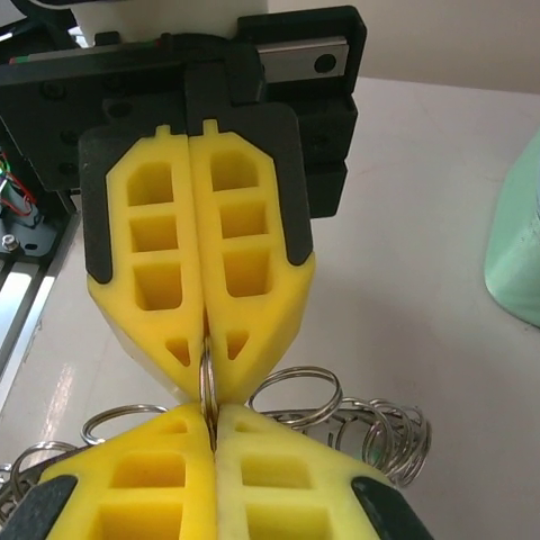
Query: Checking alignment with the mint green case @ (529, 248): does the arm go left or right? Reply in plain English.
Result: The mint green case @ (529, 248) is positioned to the gripper's right.
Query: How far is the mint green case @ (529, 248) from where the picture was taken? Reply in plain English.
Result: The distance between the lens and the mint green case @ (529, 248) is 318 mm.
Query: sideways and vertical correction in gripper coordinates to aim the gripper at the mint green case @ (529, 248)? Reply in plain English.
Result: The alignment correction needed for the mint green case @ (529, 248) in gripper coordinates is 229 mm to the right and 56 mm down.
